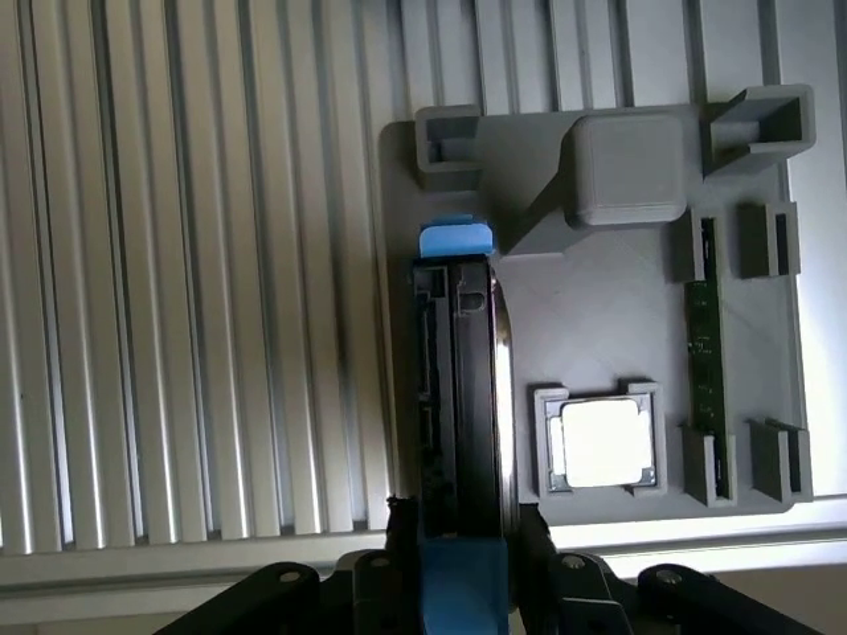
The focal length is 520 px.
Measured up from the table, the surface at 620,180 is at 14.5 cm.
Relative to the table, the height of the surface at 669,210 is 14.4 cm.
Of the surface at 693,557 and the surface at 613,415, the surface at 693,557 is lower.
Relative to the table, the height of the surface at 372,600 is 18.9 cm.
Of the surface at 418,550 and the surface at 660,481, the surface at 418,550 is higher.
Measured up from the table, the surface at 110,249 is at 0.0 cm.
